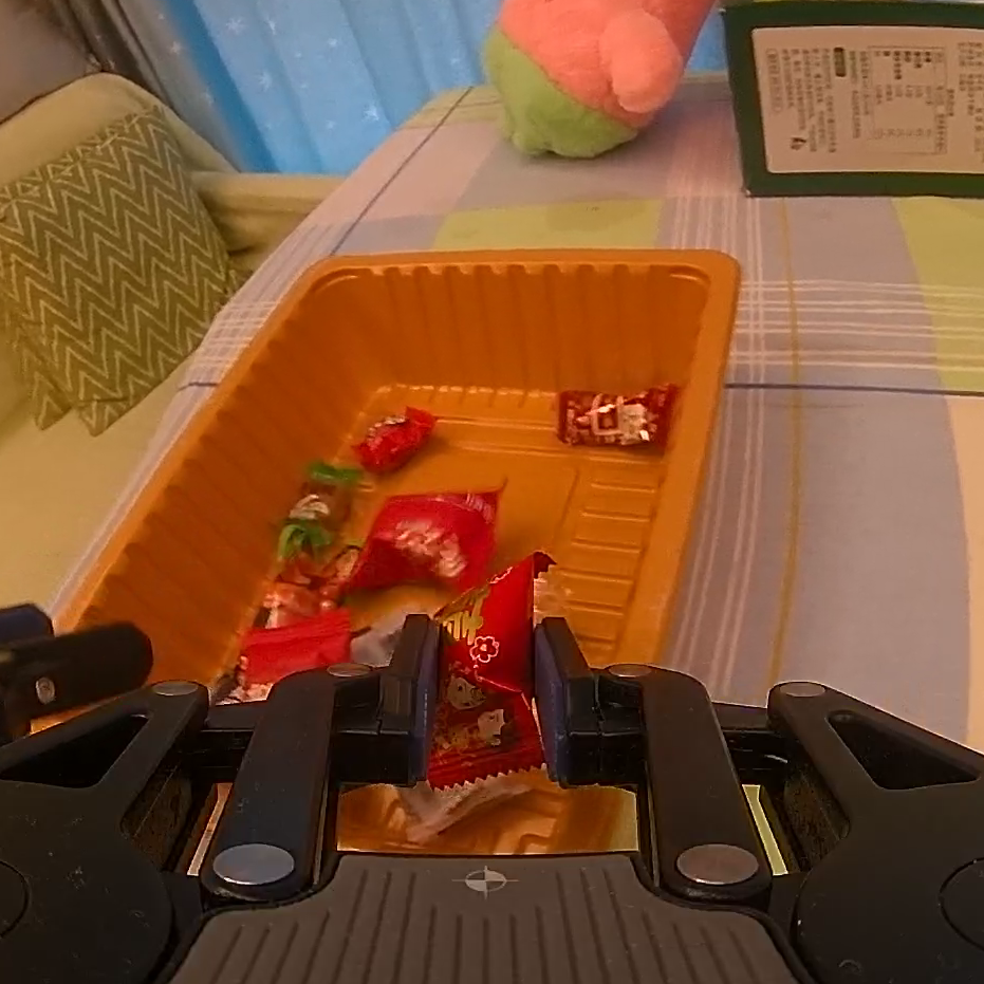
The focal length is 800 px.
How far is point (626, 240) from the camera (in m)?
0.46
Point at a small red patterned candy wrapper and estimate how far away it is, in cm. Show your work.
Location: (394, 438)
Edges: (365, 469), (421, 409)
Span in pixels = sqrt((421 - 365)^2 + (469 - 409)^2) = 82 px
True span: about 3.8 cm
Depth = focal length * true span / span in pixels = 800 * 3.8 / 82 = 37.1 cm
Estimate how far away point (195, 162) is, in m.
1.31
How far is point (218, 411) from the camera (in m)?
0.33
